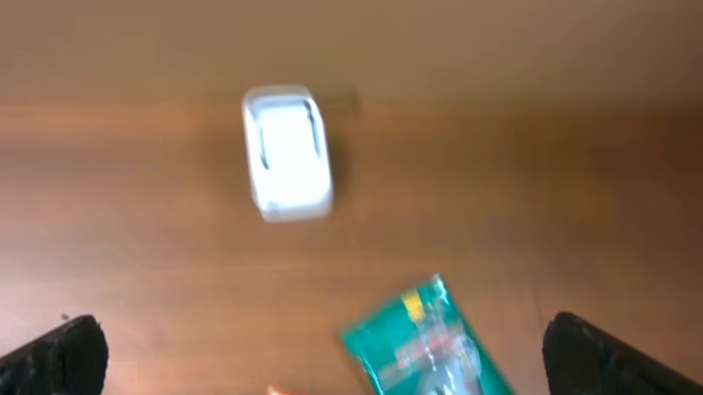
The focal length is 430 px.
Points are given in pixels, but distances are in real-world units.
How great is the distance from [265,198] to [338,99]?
0.210 metres

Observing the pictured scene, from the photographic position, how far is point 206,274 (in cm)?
50.0

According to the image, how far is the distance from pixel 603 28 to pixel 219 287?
586 mm

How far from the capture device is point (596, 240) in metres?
0.604

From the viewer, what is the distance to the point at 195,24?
0.481 m

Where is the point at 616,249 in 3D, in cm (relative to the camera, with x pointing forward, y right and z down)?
(60.2, 36.1, 7.1)

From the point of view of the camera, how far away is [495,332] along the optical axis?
518mm

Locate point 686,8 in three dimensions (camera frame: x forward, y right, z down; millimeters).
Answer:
(554, 422, -239)

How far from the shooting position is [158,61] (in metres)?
0.523

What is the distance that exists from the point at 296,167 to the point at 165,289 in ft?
0.678

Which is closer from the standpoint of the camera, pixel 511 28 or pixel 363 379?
pixel 363 379

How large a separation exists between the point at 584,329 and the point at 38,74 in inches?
25.31

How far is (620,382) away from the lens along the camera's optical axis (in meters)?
0.073

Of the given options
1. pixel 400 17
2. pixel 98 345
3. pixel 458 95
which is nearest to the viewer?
pixel 98 345

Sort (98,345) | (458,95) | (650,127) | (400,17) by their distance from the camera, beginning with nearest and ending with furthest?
(98,345) → (400,17) → (458,95) → (650,127)

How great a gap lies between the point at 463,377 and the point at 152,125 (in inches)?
20.17

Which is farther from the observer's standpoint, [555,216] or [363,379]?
[555,216]

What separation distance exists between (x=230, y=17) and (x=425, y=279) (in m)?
0.390

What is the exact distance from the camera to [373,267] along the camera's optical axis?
0.535 meters

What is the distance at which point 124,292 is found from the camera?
47.5 cm

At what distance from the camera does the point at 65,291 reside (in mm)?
466

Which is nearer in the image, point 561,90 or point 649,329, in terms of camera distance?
point 649,329

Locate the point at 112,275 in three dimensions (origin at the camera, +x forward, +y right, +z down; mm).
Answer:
(483, -278, 91)
